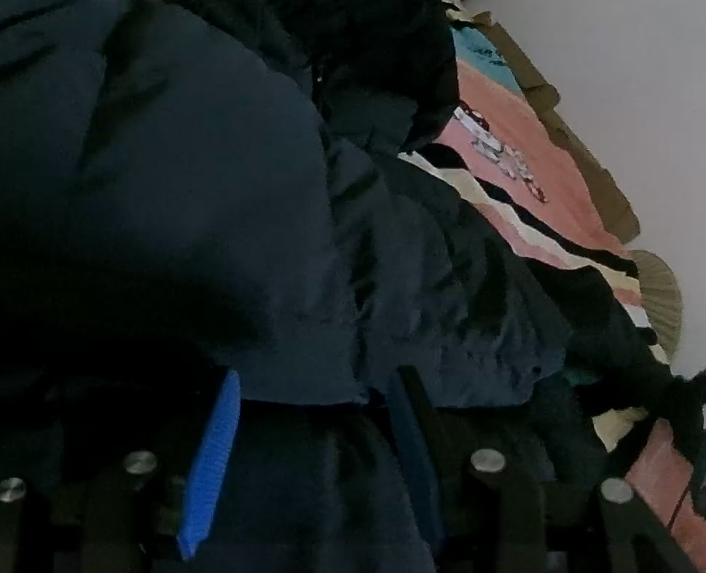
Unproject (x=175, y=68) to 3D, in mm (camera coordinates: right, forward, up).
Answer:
(-60, 132, 75)

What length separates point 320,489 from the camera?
0.144 meters

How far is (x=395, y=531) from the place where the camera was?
0.500 feet

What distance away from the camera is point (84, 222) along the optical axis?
0.335 ft

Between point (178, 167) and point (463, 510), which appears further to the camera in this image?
point (178, 167)

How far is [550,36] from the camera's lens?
1164 mm

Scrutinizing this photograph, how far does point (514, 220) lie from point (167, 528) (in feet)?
2.006

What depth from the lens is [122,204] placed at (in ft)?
0.356

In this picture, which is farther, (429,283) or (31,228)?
(429,283)

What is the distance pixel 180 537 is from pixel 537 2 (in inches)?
65.51

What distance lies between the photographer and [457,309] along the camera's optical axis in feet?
0.820

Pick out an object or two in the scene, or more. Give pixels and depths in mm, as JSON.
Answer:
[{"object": "navy-black quilted puffer jacket", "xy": [88, 178], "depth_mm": 101}]

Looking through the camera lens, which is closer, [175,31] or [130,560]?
[130,560]

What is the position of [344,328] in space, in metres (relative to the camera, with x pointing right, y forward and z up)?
(-0.003, 0.174, -0.016)

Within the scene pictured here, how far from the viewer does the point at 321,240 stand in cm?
18.0

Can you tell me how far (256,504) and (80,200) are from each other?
0.103m

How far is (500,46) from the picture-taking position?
1304mm

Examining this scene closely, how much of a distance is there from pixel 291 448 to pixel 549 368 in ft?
0.710
